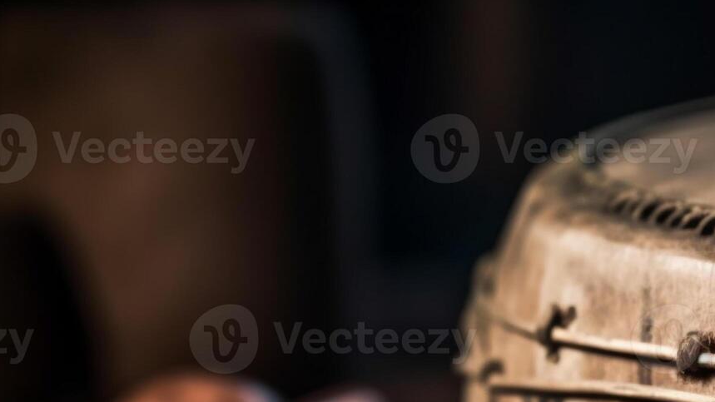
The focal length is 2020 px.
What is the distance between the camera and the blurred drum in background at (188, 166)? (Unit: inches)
Close to 63.8 in.
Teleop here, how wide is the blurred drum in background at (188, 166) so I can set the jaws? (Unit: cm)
It measures about 29.6 cm.
